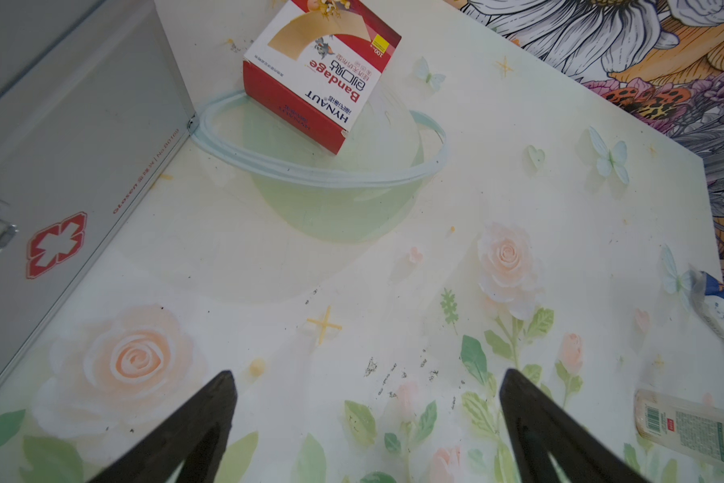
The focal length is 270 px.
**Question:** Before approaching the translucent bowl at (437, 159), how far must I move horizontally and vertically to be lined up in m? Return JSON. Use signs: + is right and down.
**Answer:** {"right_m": 0.081, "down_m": -0.013}

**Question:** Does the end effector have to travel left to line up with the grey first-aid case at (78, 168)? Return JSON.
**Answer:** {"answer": true}

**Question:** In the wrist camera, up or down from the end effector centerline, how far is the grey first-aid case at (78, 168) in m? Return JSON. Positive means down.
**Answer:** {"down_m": -0.052}

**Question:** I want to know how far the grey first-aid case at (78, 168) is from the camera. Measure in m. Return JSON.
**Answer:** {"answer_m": 0.146}

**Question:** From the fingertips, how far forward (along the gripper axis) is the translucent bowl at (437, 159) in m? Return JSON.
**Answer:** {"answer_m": 0.276}

